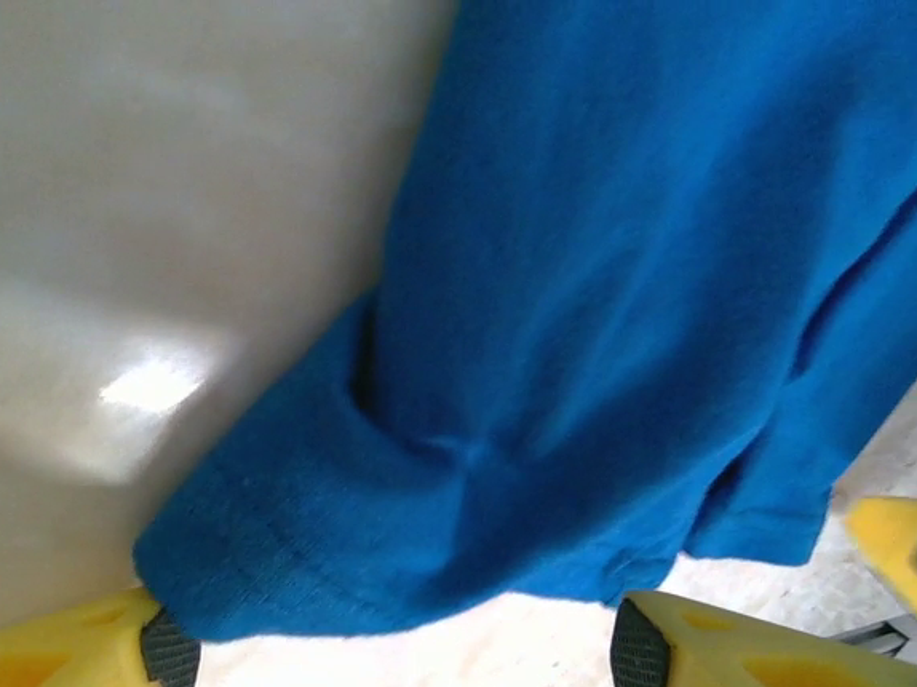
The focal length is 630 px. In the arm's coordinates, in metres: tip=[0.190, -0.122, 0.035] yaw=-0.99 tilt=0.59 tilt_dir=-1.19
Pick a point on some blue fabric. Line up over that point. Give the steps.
Blue fabric: at (636, 331)
Going straight down, the gripper lands at: (372, 574)
Gap right in the image ≈ 0.059 m
Gap up in the image ≈ 0.026 m
Image right, in the arm's axes = (cos(yaw), sin(yaw)) = (cos(-0.99), sin(-0.99)) = (0.549, -0.836)
Image up, in the arm's axes = (-sin(yaw), cos(yaw)) = (0.836, 0.549)
Move = gap right × image right + gap up × image up = 0.059 × (0.549, -0.836) + 0.026 × (0.836, 0.549) = (0.054, -0.035) m
New position = tip + move = (0.190, -0.122) + (0.054, -0.035) = (0.244, -0.157) m
Length of the move = √(0.054² + (-0.035)²) = 0.064 m
Lined up to begin with (within 0.02 m)? 0.064 ≥ 0.02, so no
